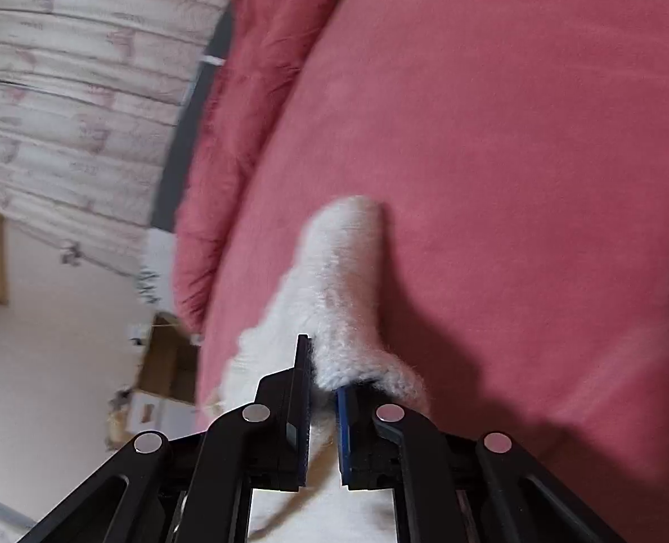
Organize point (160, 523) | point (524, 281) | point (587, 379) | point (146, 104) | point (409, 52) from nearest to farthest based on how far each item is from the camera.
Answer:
1. point (160, 523)
2. point (587, 379)
3. point (524, 281)
4. point (409, 52)
5. point (146, 104)

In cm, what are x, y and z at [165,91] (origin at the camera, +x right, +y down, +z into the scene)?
(-82.6, -88.4, 139.7)

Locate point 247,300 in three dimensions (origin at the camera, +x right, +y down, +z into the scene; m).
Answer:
(-0.127, 0.043, 0.496)

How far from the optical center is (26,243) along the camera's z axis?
1656 millimetres

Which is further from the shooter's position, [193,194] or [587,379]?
[193,194]

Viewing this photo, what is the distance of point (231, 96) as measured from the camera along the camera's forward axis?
1.055 m

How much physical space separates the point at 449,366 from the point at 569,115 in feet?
0.339

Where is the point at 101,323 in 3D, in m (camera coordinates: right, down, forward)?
(-1.647, 0.382, 2.046)

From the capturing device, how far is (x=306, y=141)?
0.450 metres

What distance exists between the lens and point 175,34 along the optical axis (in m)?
1.268

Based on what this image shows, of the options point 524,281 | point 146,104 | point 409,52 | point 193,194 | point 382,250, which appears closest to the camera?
point 524,281

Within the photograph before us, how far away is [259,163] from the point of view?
88.8cm

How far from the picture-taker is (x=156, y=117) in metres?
1.449

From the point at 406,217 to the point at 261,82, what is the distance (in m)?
0.827

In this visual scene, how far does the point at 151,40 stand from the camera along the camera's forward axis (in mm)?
1246

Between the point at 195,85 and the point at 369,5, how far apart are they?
1329 mm

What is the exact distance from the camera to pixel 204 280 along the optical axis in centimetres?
105.6

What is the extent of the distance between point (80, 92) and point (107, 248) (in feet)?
3.076

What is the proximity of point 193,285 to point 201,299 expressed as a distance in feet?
0.187

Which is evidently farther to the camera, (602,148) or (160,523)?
(602,148)

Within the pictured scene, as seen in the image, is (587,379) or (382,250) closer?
(587,379)

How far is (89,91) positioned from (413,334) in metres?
1.955

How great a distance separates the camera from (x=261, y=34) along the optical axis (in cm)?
99.3
